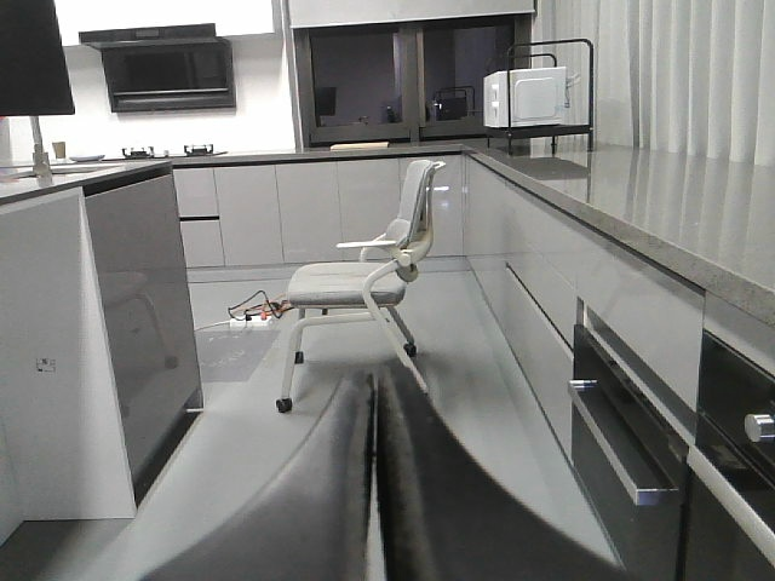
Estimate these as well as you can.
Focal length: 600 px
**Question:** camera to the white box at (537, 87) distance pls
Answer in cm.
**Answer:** About 261 cm.

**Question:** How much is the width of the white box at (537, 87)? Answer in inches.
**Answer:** About 9 in.

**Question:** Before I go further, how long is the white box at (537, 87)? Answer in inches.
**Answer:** About 15 in.

